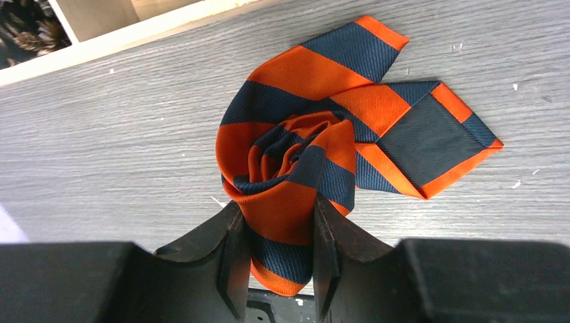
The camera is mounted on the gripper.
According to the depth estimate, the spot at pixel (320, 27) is 14.7 cm from the camera.
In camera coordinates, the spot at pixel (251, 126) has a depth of 13.5 cm.
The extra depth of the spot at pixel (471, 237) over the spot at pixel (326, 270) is 9.0 cm.
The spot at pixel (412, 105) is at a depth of 14.7 cm.
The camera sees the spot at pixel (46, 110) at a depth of 23.9 cm.
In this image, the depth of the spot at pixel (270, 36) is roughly 15.6 cm.
